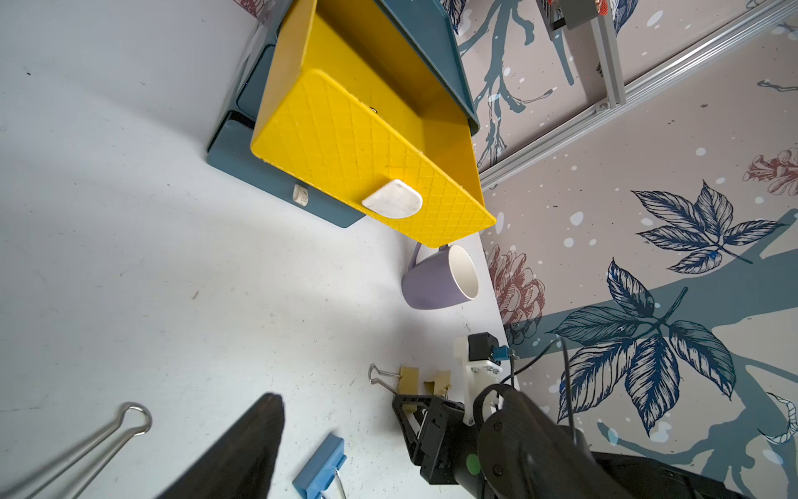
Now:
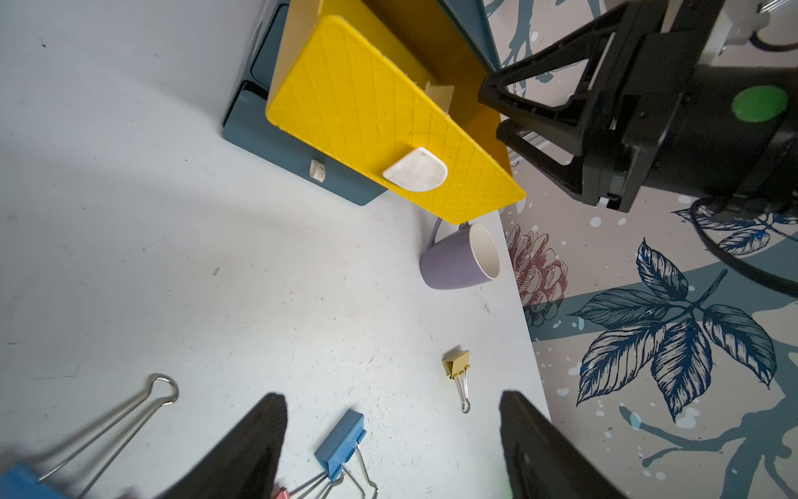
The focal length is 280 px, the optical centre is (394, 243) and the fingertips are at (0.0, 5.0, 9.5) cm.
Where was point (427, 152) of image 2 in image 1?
[402, 183]
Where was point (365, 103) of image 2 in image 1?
[344, 140]
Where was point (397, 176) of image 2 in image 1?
[375, 205]
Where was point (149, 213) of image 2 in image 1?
[128, 237]
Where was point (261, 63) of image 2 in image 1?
[247, 95]
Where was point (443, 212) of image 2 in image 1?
[421, 237]
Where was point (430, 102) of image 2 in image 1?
[404, 141]
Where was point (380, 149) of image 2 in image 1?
[359, 180]
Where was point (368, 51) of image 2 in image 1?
[347, 97]
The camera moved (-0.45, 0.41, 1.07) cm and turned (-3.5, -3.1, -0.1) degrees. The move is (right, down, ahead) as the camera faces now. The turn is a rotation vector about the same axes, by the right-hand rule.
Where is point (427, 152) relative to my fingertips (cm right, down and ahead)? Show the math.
Match in image 1: (402, 183)
Lens distortion: small, but non-square pixels can throw off triangulation
Estimated depth ≈ 16.6 cm
Right of the camera ≈ 2.0 cm
Down from the camera ≈ -5.1 cm
Offset = (right, down, depth) − fingertips = (2.0, -5.1, 16.6) − (0.0, 5.0, 9.5) = (2.0, -10.1, 7.1) cm
Would the fingertips close on that exact spot? no
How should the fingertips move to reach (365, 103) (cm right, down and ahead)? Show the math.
Match in image 1: (344, 140)
Lens distortion: small, but non-square pixels can throw off triangulation
Estimated depth ≈ 14.7 cm
Right of the camera ≈ -1.5 cm
Down from the camera ≈ -6.9 cm
Offset = (right, down, depth) − fingertips = (-1.5, -6.9, 14.7) − (0.0, 5.0, 9.5) = (-1.5, -11.9, 5.2) cm
Would the fingertips close on that exact spot? no
